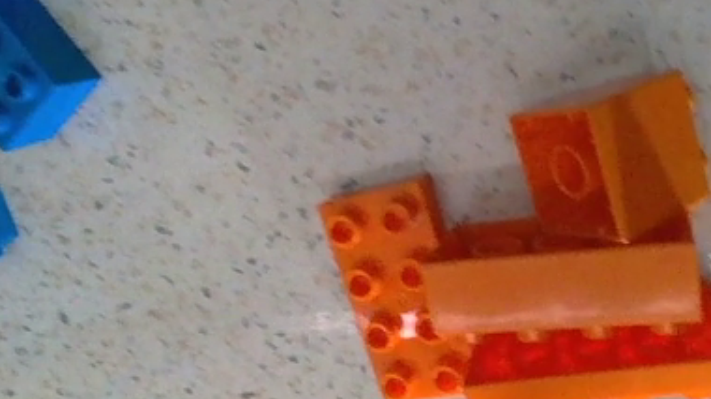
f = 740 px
To tow the orange lego near column 614, row 162 toward the nearer side edge of the picture, do you pull it left?
Answer: no
Would nudging the camera rightward bring the orange lego near column 614, row 162 closer to the middle of the view?
Answer: yes
